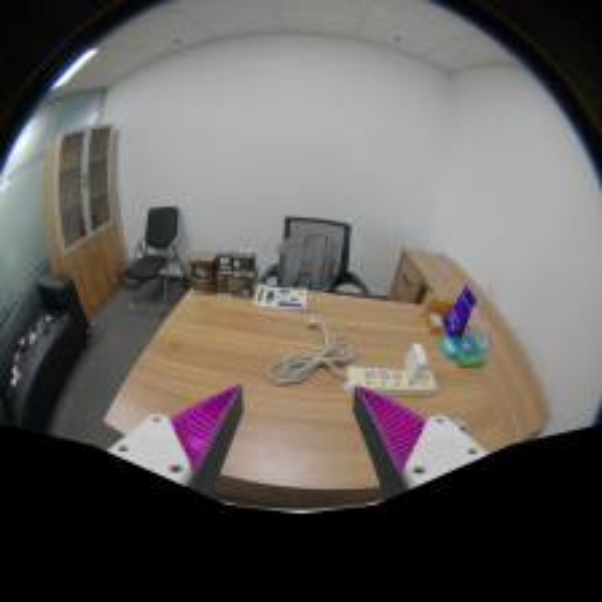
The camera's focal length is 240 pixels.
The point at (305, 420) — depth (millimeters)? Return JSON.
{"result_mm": 494}
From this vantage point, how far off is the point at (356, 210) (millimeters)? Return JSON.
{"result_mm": 1775}
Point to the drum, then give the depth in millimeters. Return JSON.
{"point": null, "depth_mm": null}
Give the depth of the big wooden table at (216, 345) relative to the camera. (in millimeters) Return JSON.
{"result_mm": 662}
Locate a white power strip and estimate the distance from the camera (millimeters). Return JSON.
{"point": [391, 377], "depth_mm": 579}
